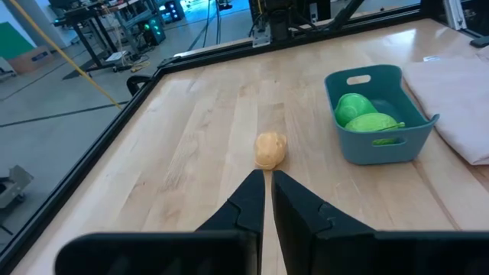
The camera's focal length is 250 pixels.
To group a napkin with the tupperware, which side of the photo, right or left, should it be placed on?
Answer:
right
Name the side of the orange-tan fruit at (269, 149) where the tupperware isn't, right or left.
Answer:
left
